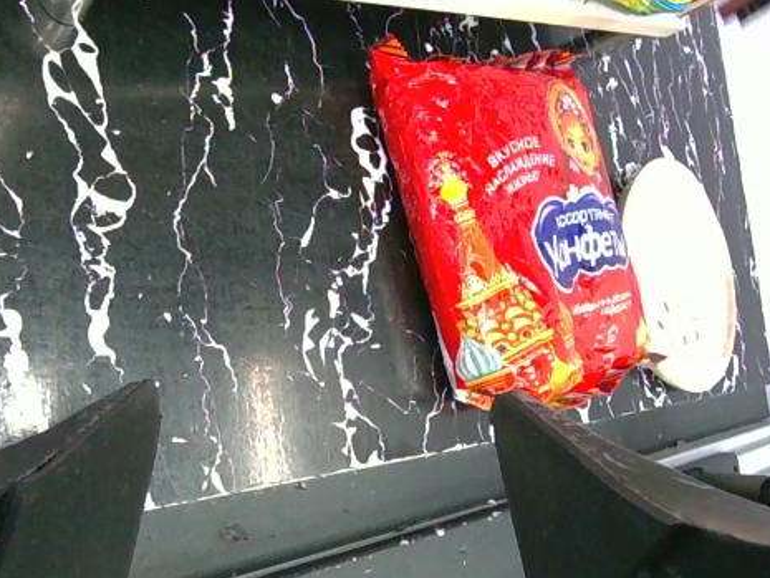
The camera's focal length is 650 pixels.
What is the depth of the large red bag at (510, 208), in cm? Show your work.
True size ≈ 21.2 cm
Endpoints: (471, 63), (563, 403)
Size in the image = √((563 - 471)² + (403 - 63)²) = 352 px
Distance from the camera = focal length × true size / size in the image = 650 × 21.2 / 352 = 39.1 cm
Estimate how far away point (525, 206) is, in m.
0.384
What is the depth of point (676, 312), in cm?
56.2
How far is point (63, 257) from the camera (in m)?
0.261
